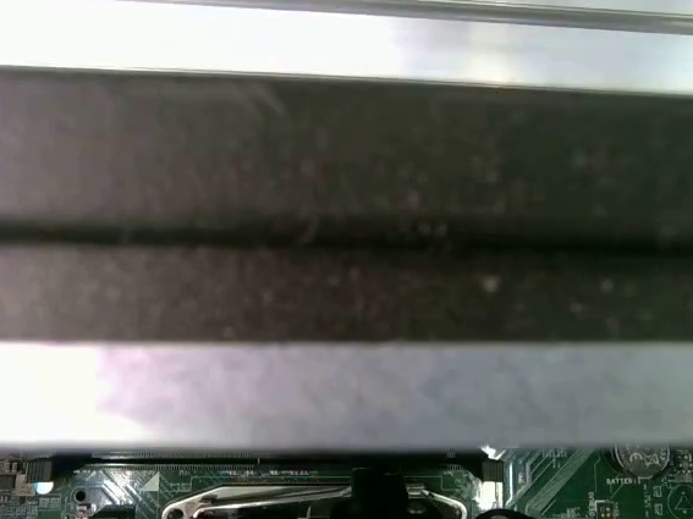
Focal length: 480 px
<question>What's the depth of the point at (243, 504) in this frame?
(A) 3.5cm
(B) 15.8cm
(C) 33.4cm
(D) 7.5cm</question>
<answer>(B) 15.8cm</answer>
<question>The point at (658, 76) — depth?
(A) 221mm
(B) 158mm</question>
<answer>(A) 221mm</answer>
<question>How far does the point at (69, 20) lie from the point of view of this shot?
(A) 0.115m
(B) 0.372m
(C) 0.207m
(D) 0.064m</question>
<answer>(C) 0.207m</answer>
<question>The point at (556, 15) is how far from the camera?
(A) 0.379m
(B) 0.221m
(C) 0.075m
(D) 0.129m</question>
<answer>(B) 0.221m</answer>
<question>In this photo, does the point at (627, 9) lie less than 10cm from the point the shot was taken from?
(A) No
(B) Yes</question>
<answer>(A) No</answer>
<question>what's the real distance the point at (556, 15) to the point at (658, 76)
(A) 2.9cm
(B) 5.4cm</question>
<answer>(B) 5.4cm</answer>
